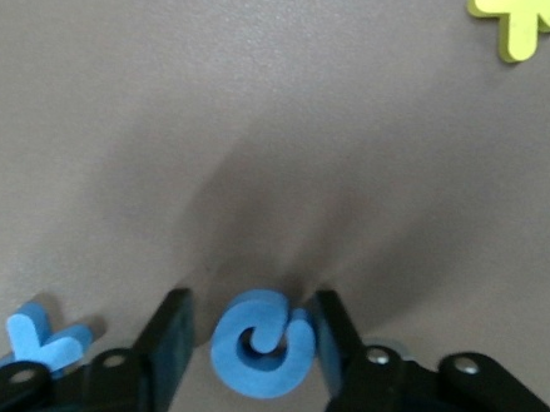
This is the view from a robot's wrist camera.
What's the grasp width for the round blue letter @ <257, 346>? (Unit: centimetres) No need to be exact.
Approximately 3 cm.
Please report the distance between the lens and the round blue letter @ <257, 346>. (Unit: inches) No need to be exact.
Approximately 6 in.
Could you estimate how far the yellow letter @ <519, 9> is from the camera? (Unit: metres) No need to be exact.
Approximately 0.14 m.
